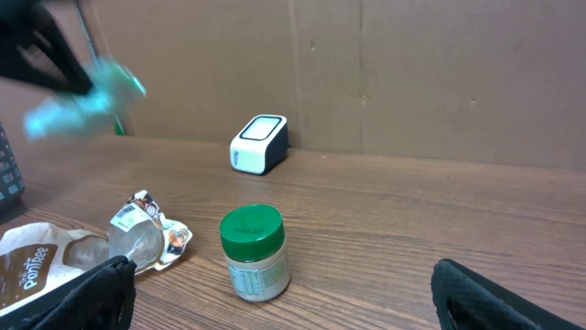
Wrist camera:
1. If the green-lidded jar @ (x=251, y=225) were removed, would the number of items to the left of the gripper, from the camera's view, go down?
yes
2. On which side of the green-lidded jar, left or right as the camera sees it, should a brace go so it doesn't tip when the gripper pulls it sideways?
right
